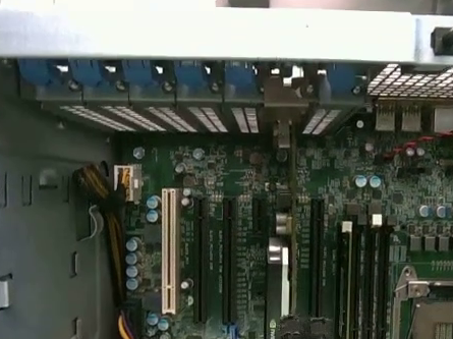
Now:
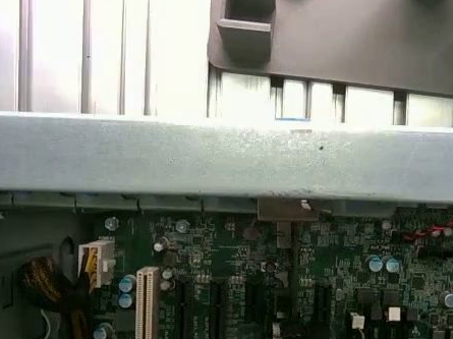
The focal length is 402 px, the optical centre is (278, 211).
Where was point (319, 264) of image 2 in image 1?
[313, 183]
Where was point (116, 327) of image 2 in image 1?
[144, 240]
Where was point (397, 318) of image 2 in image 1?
[379, 222]
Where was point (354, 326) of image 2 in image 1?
[344, 230]
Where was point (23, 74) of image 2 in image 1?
hidden
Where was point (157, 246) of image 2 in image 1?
[177, 169]
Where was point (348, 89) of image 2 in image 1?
hidden
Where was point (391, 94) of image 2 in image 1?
hidden
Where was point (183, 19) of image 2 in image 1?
out of view
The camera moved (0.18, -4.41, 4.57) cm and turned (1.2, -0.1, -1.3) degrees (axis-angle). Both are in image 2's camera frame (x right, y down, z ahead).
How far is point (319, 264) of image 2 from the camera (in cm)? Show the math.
In image 1: (313, 183)
Lens distortion: small
Corrected for the turn = (313, 183) rotated by (-1.2, 0.1, 1.3) degrees = (314, 192)
Parallax in y = 192 - 264 = -72 px
Pixels from centre = 192 - 211 = -19 px
Depth = (focal length · move down - pixels from centre · move ahead) / parallax = (402 · (-4.41) - (-19) · 4.57) / (-72) = (-1772.82 - (-86.83)) / (-72) = -1685.99 / (-72) = 23.4 cm
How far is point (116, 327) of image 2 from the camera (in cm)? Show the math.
In image 1: (144, 240)
Lens distortion: small
Corrected for the turn = (144, 240) rotated by (-1.2, 0.1, 1.3) degrees = (144, 245)
Parallax in y = 245 - 327 = -82 px
Pixels from centre = 245 - 211 = 34 px
Depth = (focal length · move down - pixels from centre · move ahead) / parallax = (402 · (-4.41) - 34 · 4.57) / (-82) = (-1772.82 - 155.38) / (-82) = -1928.2 / (-82) = 23.5 cm
